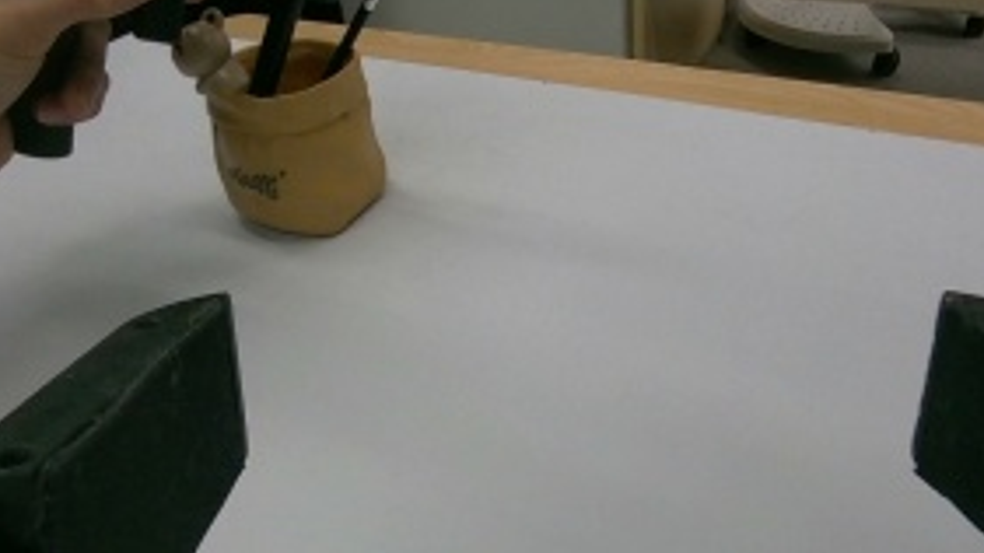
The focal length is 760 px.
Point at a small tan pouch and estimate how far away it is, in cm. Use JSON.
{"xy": [302, 162], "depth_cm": 35.4}
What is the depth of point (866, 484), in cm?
23.8
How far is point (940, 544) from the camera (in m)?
0.220
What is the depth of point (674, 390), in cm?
27.8
